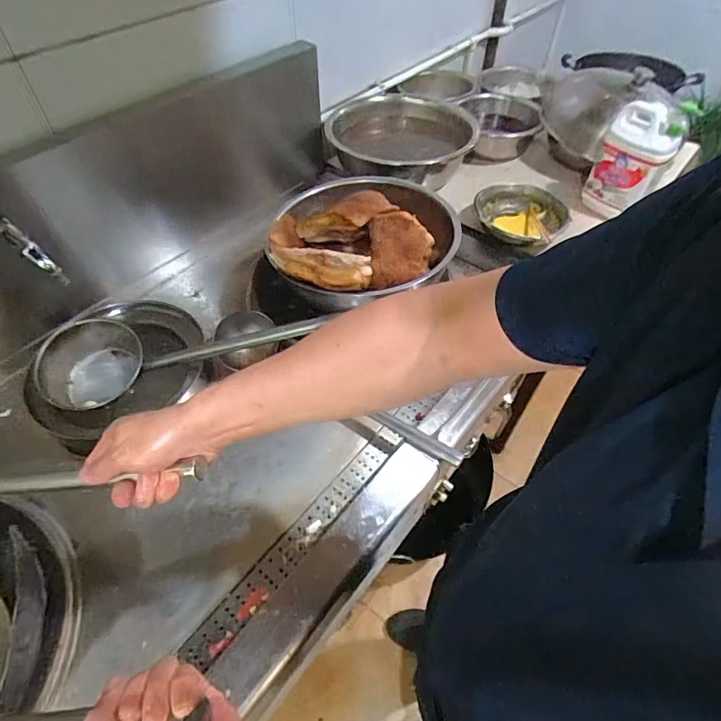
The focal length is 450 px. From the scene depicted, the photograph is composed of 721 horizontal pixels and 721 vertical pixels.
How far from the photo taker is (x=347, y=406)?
405 mm

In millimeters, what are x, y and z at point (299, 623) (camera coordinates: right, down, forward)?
(-79, 341, 589)

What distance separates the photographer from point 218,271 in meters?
1.158

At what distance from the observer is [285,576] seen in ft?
2.169

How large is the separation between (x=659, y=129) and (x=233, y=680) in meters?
1.316

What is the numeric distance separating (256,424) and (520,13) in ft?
8.189

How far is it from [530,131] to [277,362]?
132.4 centimetres

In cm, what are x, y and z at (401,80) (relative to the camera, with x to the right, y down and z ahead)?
(15.8, -108.7, 176.3)

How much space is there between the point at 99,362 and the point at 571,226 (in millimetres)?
1088

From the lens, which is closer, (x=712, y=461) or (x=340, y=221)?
(x=712, y=461)

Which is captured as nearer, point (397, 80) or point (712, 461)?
point (712, 461)

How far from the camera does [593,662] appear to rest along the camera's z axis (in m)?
0.227

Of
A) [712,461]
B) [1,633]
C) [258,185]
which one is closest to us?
[712,461]

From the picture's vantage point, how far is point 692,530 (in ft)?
0.591

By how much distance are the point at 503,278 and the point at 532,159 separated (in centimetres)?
127.8

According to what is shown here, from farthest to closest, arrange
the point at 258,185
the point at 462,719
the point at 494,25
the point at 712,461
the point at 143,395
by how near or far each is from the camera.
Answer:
the point at 494,25, the point at 258,185, the point at 143,395, the point at 462,719, the point at 712,461

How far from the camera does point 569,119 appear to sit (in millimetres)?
1394

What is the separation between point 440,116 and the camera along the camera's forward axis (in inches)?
59.53

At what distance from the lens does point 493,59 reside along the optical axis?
2.173 metres

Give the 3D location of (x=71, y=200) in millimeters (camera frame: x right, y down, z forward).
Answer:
(-662, -367, 1039)

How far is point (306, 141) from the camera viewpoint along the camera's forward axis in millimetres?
1674

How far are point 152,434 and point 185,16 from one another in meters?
1.255

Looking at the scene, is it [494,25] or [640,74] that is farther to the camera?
[494,25]
